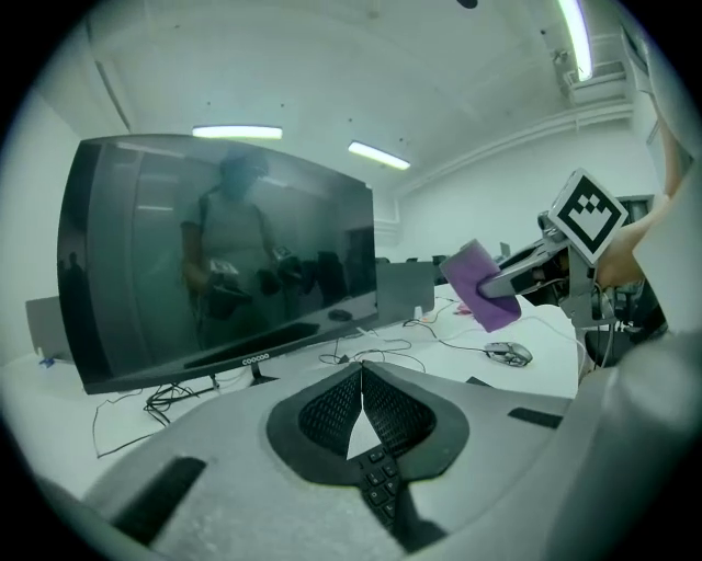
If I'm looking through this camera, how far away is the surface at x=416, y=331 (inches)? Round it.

22 inches

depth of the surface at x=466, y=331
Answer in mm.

497 millimetres

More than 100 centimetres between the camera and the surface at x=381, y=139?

Yep

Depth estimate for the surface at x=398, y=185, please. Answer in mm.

3672 millimetres

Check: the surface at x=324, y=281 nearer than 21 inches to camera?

Yep

